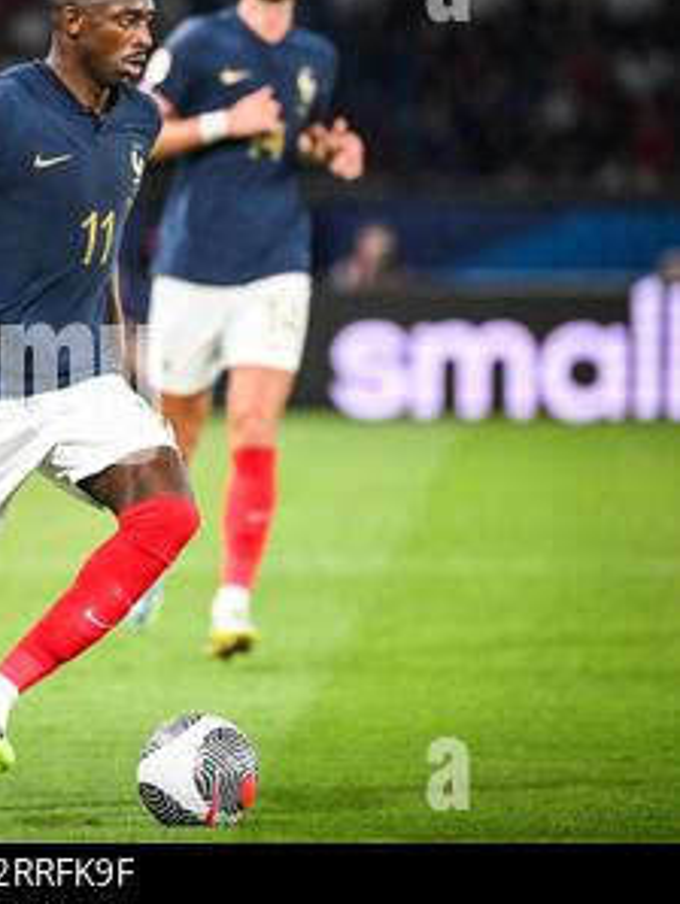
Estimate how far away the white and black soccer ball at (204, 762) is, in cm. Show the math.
Endpoints: (135, 769), (258, 769)
Physical size ≈ 32.5 cm
Apparent size = 258 - 135 = 123 px
Focal length ≈ 5730 px
Distance = focal length * physical size / apparent size = 5730 * 32.5 / 123 = 1514.0 cm
